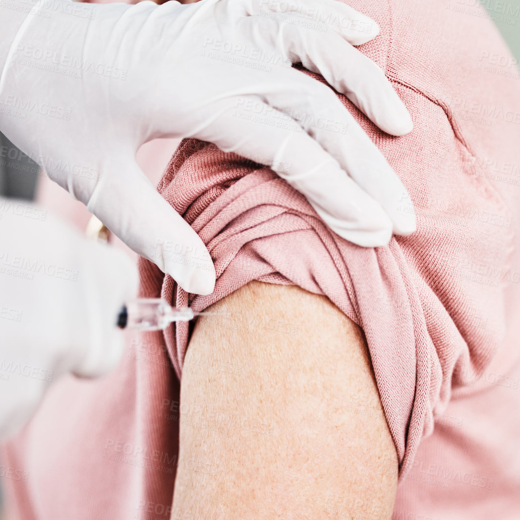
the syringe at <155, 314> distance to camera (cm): 29.9
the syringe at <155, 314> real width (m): 0.014
